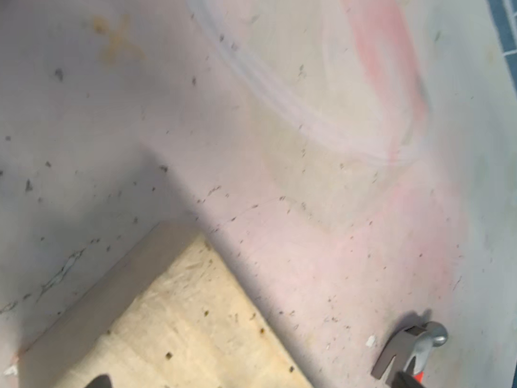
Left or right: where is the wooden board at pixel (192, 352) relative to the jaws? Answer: Left
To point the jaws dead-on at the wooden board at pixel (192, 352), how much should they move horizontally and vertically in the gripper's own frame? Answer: Left: 0.023 m / down: 0.023 m
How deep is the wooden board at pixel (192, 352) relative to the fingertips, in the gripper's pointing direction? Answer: About 0.027 m
